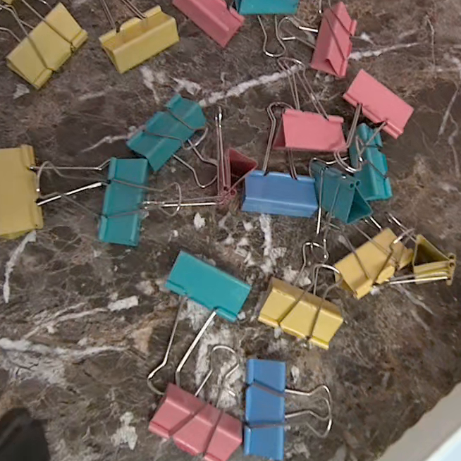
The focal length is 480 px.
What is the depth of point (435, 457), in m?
0.250
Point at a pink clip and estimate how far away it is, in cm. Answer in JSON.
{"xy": [371, 96], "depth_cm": 35.9}
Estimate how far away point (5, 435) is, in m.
0.080
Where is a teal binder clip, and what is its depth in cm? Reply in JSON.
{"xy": [211, 287], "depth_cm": 30.6}
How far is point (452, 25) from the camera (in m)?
0.417
